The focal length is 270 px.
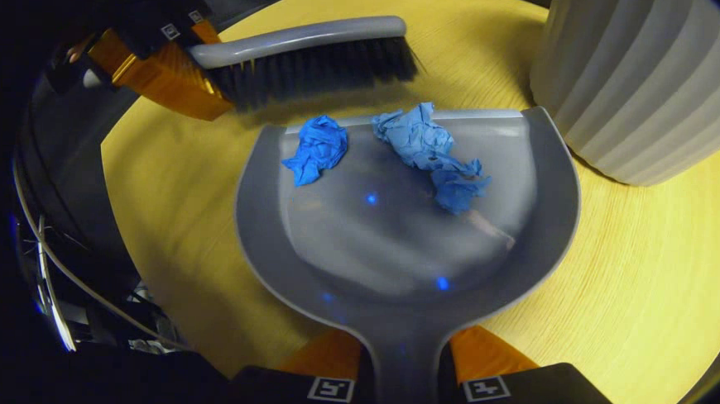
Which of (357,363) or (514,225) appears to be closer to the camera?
(357,363)

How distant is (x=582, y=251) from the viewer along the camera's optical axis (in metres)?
0.127

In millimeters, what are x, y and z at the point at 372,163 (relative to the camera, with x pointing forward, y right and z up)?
(161, 8, 27)

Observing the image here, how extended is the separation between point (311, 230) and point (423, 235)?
0.216 ft

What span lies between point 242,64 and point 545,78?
205 mm

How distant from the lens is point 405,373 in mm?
78

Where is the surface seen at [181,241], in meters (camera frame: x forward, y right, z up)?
(0.202, -0.168, -0.041)

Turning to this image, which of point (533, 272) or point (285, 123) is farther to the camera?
point (285, 123)

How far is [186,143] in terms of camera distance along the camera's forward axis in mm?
249

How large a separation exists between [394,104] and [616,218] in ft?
0.687

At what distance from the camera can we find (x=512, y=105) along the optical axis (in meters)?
0.182

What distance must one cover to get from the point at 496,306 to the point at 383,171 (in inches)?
4.18

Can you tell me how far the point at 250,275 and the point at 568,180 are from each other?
8.36 inches

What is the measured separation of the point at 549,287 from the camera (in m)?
0.127

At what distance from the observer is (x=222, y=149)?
0.229 m

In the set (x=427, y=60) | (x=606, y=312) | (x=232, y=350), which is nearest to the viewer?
(x=606, y=312)

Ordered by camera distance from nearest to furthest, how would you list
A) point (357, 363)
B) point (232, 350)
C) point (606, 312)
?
point (357, 363) < point (606, 312) < point (232, 350)

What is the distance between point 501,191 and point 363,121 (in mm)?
101

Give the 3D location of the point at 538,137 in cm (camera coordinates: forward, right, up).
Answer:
(13.1, 10.8, 4.6)

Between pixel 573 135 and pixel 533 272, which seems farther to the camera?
pixel 573 135

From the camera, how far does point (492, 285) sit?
113mm

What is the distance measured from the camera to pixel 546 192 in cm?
11.9

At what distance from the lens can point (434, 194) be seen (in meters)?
0.148
